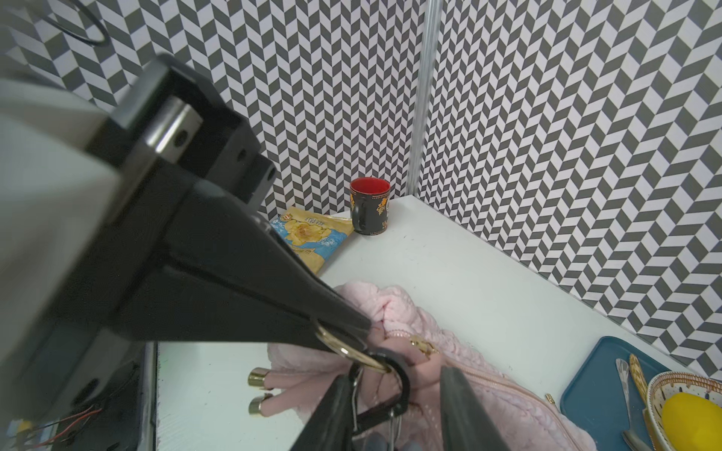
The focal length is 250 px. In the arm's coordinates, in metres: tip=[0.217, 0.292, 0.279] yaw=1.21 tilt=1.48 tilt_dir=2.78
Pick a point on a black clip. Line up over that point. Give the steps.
Black clip: at (402, 385)
Where the gripper would land: (379, 412)
Gap right in the picture ~ 0.011 m
Gap up in the picture ~ 0.008 m
Picture right, in the arm's axes = (cos(yaw), sin(yaw)) = (cos(1.21), sin(1.21)) = (0.353, 0.936)
Picture up, in the arm's axes = (-sin(yaw), cos(yaw)) = (-0.936, 0.353)
Move = gap right * picture right + gap up * picture up = 0.011 * (0.353, 0.936) + 0.008 * (-0.936, 0.353) = (-0.004, 0.013) m
New position = tip + move = (0.217, 0.292) + (-0.004, 0.013) = (0.213, 0.305) m
Distance to move = sqrt((-0.004)**2 + 0.013**2) = 0.014 m
Already lined up (within 0.02 m)? 0.014 < 0.02, so yes
